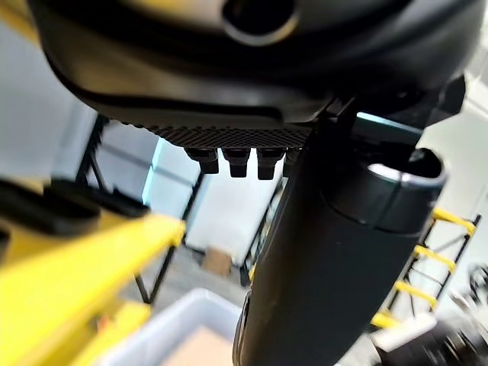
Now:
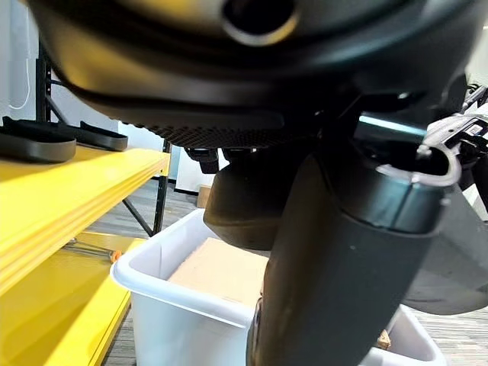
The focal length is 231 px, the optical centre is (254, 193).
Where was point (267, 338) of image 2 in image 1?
on the gripper
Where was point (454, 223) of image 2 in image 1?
out of view
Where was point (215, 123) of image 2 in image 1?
on the gripper
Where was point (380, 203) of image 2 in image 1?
moved
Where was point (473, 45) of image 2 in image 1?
on the gripper
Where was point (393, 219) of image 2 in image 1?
moved
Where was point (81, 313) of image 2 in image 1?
out of view
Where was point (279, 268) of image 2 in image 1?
on the gripper
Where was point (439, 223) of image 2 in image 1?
on the gripper
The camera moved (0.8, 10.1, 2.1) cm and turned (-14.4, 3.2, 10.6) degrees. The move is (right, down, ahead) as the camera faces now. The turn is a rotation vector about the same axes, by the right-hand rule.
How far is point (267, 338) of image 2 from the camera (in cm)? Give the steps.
Match in image 1: it moves with the camera, so can't triangulate
Estimated depth ~ 8.0 cm
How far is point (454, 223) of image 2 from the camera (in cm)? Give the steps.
Match in image 1: out of view, so can't triangulate
Estimated depth ~ 9.3 cm
